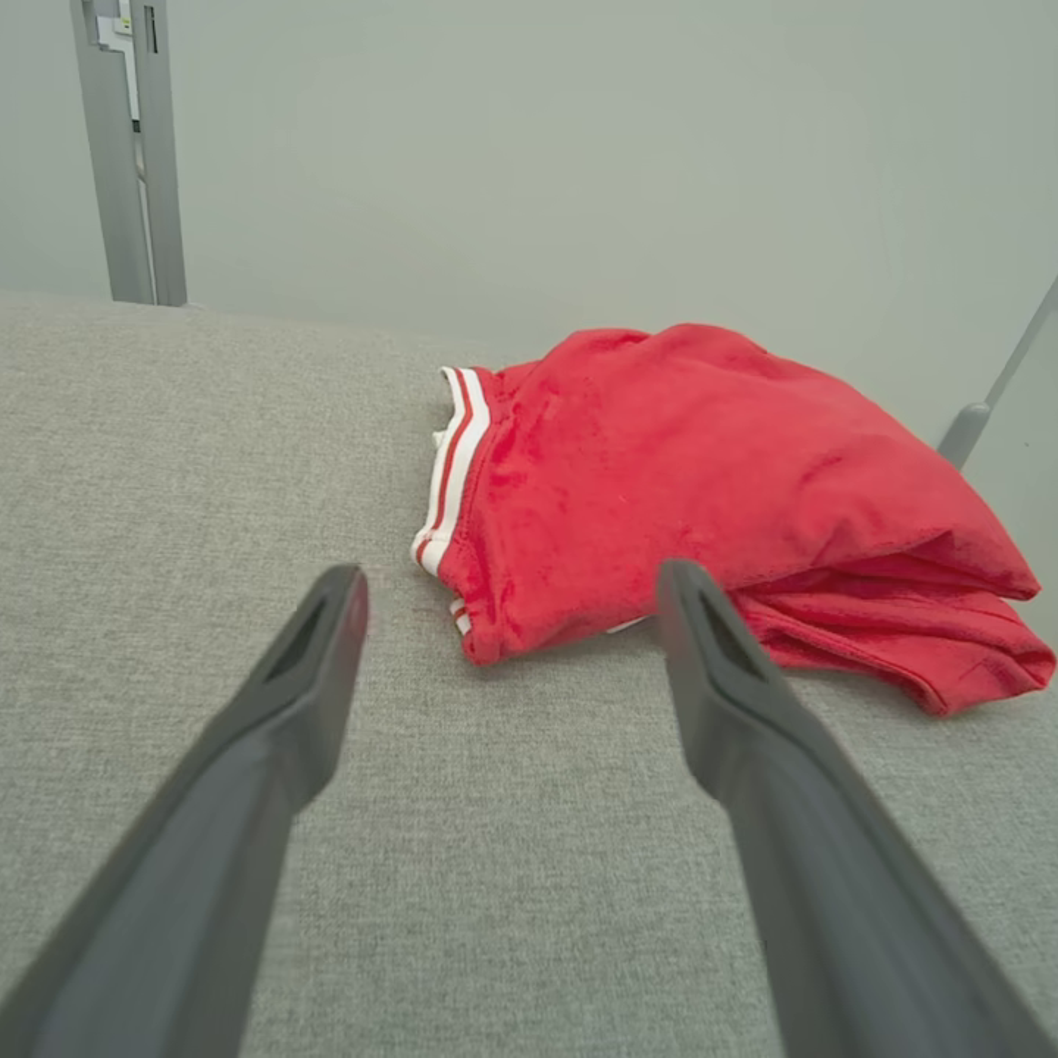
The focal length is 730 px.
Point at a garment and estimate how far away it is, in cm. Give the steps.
Location: (644, 450)
Endpoints: (432, 477), (1009, 540)
Size in the image = sqrt((1009 - 432)**2 + (540 - 477)**2) = 580 px
Real size ~ 21.3 cm
Depth = focal length * real size / size in the image = 730 * 21.3 / 580 = 26.8 cm
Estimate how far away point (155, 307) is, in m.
0.445
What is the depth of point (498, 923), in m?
0.178
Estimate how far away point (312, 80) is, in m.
0.646
